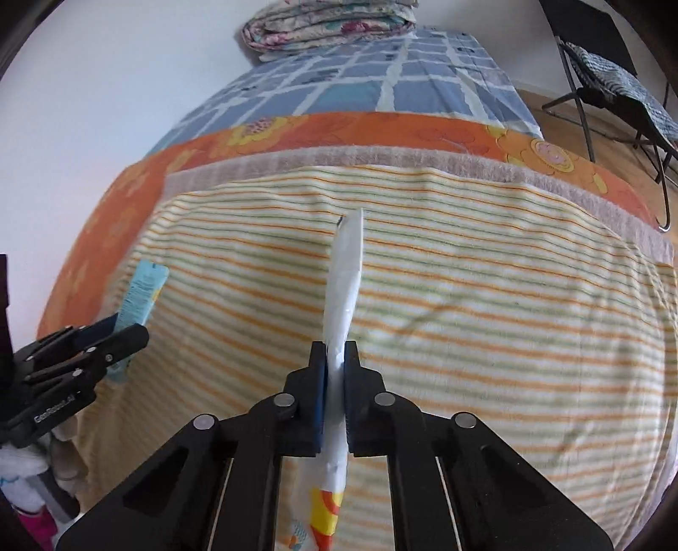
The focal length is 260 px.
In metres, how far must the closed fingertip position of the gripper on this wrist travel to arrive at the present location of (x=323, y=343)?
0.018

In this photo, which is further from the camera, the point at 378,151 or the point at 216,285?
the point at 378,151

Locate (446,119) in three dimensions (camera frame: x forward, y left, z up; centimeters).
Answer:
(24.9, -13.6, 19.5)

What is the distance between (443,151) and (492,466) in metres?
0.221

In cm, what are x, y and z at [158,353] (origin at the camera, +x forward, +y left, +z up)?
(16.6, 13.8, -5.7)

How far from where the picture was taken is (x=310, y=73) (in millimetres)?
525

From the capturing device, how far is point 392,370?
0.420 ft

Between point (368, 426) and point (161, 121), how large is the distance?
0.996 metres

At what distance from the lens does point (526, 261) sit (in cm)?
13.4

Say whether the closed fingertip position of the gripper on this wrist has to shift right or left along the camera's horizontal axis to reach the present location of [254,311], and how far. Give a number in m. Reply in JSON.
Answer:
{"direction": "left", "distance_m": 0.052}

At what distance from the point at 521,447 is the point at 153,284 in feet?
0.874

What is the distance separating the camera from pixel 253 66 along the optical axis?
87.1 centimetres

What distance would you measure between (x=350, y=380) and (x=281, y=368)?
0.064 m

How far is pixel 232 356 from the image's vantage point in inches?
5.98

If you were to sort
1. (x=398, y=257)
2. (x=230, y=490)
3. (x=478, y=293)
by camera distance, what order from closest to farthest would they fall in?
(x=230, y=490) → (x=478, y=293) → (x=398, y=257)

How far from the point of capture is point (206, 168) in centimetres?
26.7

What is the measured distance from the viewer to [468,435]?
0.057 m

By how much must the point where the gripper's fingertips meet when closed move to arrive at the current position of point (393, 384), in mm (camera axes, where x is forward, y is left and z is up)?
(-4, -30, -17)

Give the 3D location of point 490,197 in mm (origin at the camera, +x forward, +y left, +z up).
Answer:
(162, -116, 62)

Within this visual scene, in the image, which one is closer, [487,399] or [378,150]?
[487,399]

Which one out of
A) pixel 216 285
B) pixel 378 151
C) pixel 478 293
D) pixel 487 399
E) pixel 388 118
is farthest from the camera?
pixel 388 118

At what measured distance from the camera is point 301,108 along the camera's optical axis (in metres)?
0.390

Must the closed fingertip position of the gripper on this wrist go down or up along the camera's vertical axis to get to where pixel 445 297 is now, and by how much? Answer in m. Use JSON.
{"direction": "up", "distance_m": 0.027}

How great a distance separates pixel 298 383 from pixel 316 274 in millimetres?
87

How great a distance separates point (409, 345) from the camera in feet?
0.433

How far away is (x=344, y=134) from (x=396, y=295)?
8.32 inches

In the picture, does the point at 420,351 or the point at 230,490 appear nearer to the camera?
the point at 230,490
